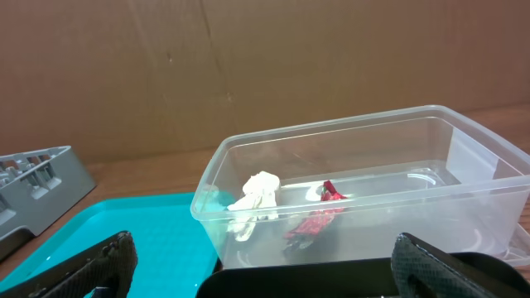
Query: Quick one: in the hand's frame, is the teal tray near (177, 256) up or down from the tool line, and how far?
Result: down: 208 mm
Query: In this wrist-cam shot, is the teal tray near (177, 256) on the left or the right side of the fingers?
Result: left
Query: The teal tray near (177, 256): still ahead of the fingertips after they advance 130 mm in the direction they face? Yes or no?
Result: yes
